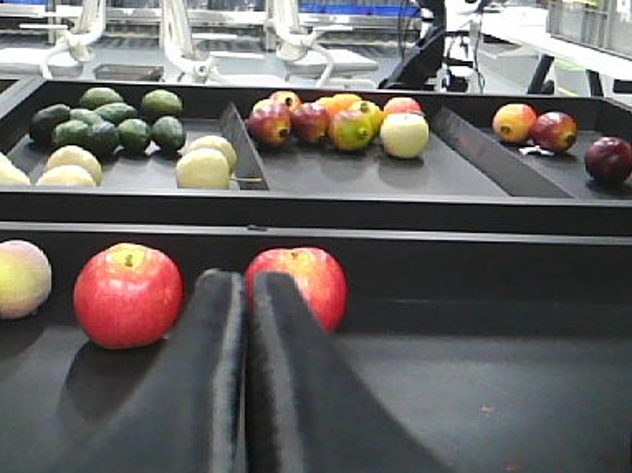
Would a finger opening of 70 millimetres be wide enough for the bright apple?
(a) No
(b) Yes
(a) No
If we moved the bright apple instead of the camera, which way sideways would it need to go to be horizontally centred in the photo?
(a) left
(b) right
(b) right
